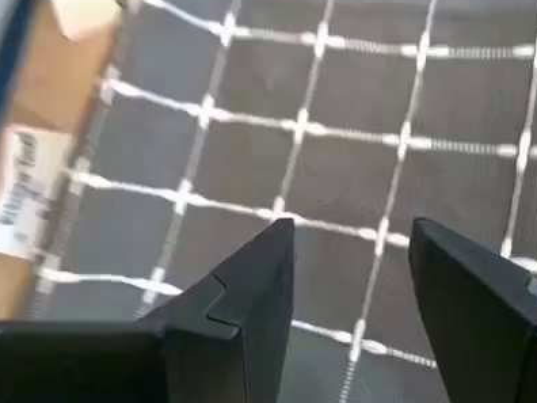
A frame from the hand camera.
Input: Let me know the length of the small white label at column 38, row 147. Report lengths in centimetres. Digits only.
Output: 5.0
